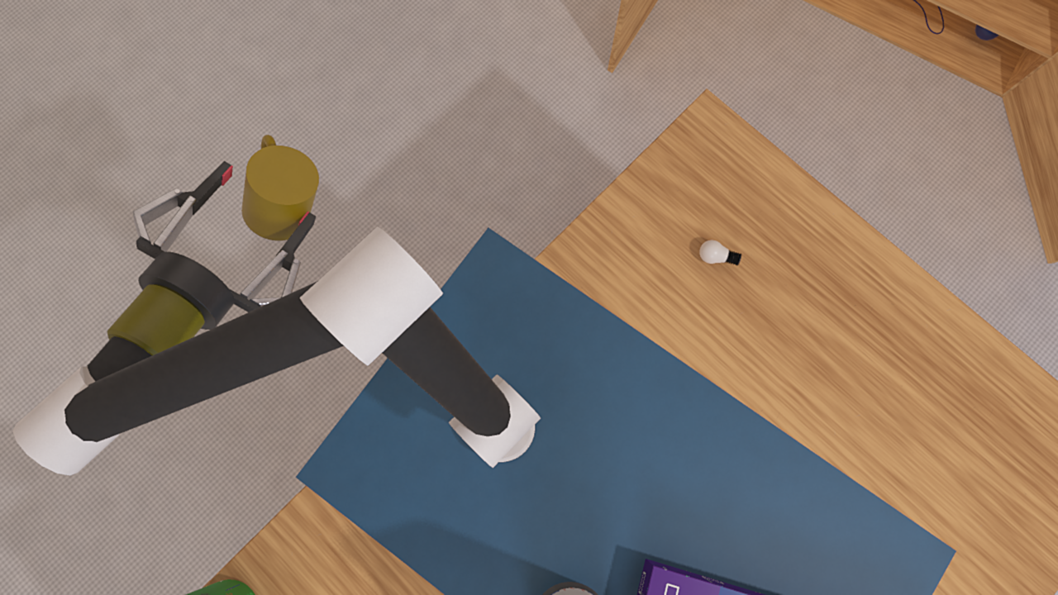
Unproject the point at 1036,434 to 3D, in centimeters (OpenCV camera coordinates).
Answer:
(60.6, 16.3, 83.2)

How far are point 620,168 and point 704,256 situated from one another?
2.576 feet

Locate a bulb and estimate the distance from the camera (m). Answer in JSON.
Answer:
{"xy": [718, 254], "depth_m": 0.856}

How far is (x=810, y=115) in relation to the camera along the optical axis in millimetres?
1636

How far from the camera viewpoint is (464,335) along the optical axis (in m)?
0.860

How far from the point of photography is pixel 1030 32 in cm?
149.3

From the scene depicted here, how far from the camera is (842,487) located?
2.683ft

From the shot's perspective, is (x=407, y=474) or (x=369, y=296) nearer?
(x=369, y=296)

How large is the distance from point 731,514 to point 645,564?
0.384 feet

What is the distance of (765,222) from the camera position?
35.16 inches

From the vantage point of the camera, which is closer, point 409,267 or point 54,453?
point 409,267

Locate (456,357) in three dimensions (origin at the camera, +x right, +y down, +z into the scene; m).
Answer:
(-0.054, 0.045, 0.524)

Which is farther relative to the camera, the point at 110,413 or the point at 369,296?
the point at 110,413

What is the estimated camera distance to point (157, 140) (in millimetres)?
1626

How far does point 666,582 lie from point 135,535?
1188 millimetres

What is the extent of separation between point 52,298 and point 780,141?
1681 millimetres

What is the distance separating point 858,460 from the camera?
82.5 centimetres

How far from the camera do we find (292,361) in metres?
0.468
